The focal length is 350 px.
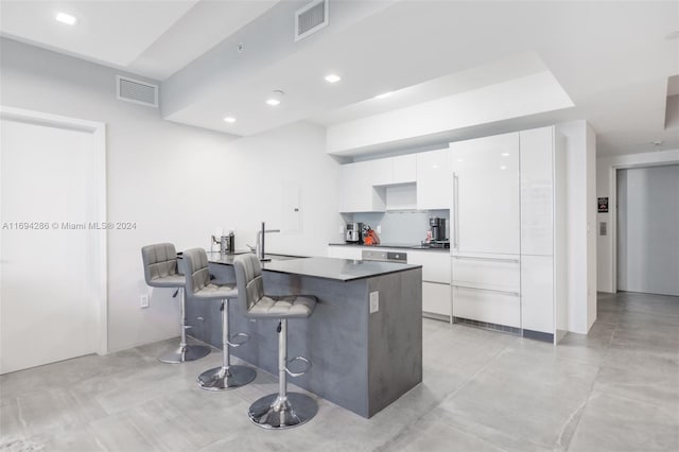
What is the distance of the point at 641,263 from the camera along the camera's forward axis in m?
6.07

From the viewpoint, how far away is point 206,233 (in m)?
4.19

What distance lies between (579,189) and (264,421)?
388 cm

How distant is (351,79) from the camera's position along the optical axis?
273 centimetres

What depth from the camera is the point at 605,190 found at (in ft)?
19.9

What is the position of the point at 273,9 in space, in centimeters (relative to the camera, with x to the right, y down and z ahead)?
(-47, -155, 253)

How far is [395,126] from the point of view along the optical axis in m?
4.84

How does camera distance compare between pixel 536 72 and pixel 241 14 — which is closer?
pixel 241 14

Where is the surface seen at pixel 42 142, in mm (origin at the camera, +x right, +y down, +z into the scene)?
(-2679, -752, 3197)

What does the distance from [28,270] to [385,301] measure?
3.14m

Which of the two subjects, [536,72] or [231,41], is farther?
[536,72]

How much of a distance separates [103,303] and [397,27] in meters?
3.51

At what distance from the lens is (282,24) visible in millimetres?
2465

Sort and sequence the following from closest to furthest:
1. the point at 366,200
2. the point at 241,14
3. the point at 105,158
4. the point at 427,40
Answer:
1. the point at 427,40
2. the point at 241,14
3. the point at 105,158
4. the point at 366,200

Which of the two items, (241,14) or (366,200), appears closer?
(241,14)

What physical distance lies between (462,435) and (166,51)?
12.3 feet

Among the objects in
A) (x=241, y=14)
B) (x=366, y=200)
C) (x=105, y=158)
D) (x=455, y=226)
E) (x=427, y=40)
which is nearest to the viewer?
(x=427, y=40)

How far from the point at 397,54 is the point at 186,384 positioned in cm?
288

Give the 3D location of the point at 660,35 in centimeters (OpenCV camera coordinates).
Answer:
(193, -114, 212)

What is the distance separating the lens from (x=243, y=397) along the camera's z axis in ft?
8.41

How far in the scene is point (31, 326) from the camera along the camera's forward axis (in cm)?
312

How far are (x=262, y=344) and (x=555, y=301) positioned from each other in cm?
292

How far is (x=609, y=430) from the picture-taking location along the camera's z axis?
2.12 m
